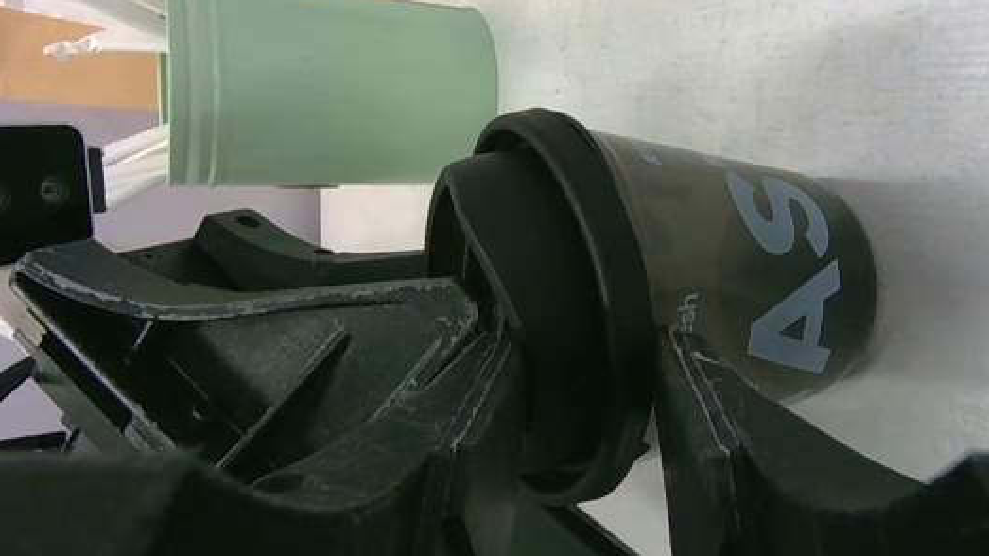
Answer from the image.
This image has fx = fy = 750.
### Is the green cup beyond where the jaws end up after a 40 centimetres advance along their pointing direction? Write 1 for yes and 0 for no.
0

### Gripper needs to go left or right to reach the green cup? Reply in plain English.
Hmm, left.

